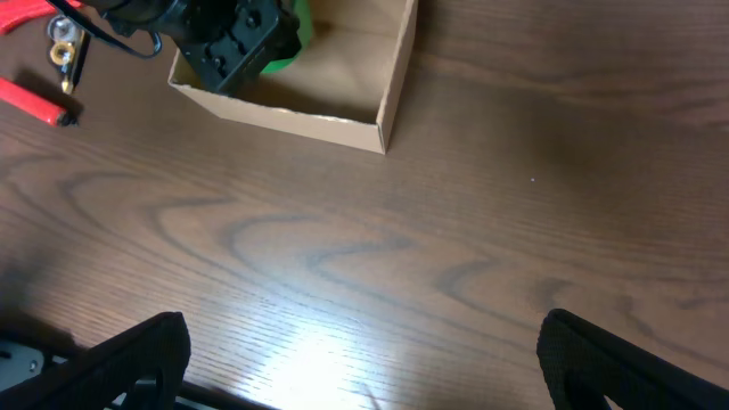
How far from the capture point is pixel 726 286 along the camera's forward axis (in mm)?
343

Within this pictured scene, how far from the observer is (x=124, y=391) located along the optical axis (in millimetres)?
73

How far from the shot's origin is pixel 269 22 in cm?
21.9

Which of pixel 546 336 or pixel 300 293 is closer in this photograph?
pixel 546 336

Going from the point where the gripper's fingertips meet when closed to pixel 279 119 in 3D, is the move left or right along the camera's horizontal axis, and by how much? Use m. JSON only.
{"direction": "left", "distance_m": 0.077}

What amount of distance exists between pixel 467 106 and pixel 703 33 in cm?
24.4

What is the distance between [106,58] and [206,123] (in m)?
0.159

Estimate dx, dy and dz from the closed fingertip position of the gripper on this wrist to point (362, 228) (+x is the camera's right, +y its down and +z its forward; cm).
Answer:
(0.2, -0.9, 29.3)

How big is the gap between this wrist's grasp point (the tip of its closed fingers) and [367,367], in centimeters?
30.6

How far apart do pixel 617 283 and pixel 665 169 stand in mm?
123

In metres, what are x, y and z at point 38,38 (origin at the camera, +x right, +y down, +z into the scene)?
(-0.403, -0.206, 0.457)

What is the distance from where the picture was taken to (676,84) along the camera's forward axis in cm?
36.8

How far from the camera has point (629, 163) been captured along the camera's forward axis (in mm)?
365

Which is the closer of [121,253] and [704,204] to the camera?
[704,204]

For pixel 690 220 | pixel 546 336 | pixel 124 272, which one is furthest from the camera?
pixel 124 272

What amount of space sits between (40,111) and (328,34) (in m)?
0.336

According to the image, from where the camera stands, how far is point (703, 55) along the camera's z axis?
36.9 cm

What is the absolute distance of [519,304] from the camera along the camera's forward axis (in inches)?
14.25

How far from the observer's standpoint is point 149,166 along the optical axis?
1.385 feet

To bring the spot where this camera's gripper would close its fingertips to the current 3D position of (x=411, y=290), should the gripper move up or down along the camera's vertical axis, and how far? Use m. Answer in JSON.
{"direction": "down", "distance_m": 0.054}

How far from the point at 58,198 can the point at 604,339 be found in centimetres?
54.1

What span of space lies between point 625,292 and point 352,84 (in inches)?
13.59

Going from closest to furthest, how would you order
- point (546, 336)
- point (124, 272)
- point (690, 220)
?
point (546, 336)
point (690, 220)
point (124, 272)

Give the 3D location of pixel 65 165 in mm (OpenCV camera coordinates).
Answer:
(-351, -45, 434)

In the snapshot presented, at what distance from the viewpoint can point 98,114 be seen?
0.437 meters

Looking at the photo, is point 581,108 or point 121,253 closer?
point 581,108

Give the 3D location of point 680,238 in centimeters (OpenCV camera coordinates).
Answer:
(30.7, 3.4, 35.2)
